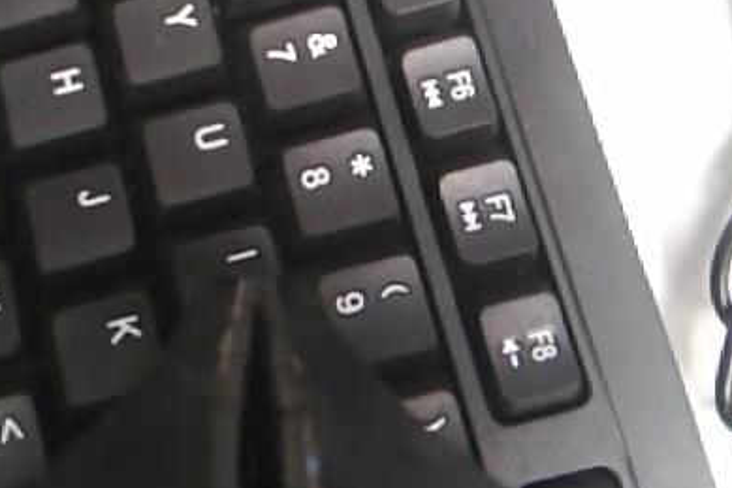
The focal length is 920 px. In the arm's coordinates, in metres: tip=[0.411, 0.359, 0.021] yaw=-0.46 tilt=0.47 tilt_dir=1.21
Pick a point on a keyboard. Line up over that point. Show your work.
Keyboard: pixel (51, 19)
Spot straight below the gripper: (257, 381)
Gap right in the picture ≈ -0.032 m
Gap up in the picture ≈ 0.052 m
Picture right, in the arm's axes = (cos(yaw), sin(yaw)) = (cos(-0.46), sin(-0.46)) = (0.896, -0.444)
Picture up, in the arm's axes = (-sin(yaw), cos(yaw)) = (0.444, 0.896)
Move = gap right · picture right + gap up · picture up = -0.032 · (0.896, -0.444) + 0.052 · (0.444, 0.896) = (-0.006, 0.061) m
Goal = tip + move = (0.411, 0.359) + (-0.006, 0.061) = (0.405, 0.420) m
Distance to move = √((-0.006)² + 0.061²) = 0.061 m
Lined up before the move (within 0.02 m)? 0.061 ≥ 0.02, so no
